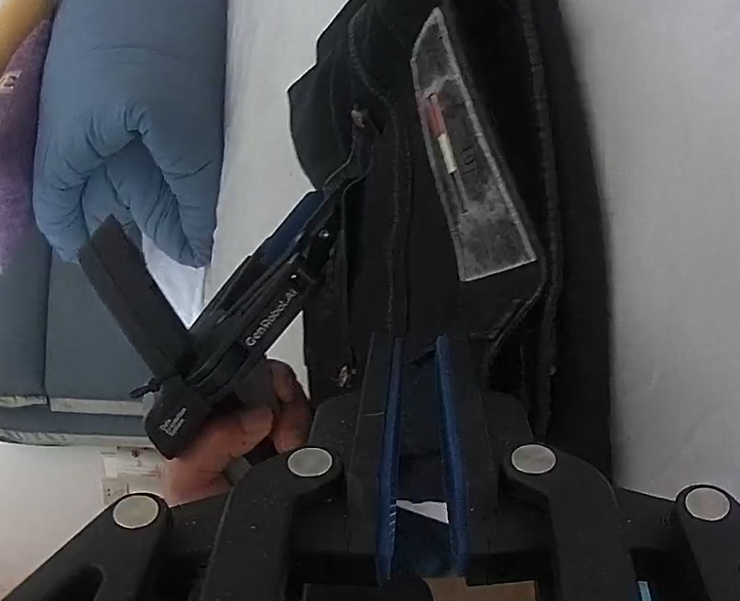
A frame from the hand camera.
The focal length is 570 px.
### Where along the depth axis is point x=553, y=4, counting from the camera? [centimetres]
16.8 cm

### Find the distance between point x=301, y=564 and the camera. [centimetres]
7.6 cm

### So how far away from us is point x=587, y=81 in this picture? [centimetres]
15.7 cm

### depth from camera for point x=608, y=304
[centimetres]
15.5 cm

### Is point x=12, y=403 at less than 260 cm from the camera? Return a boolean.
true

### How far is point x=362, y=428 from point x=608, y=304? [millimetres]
92 mm

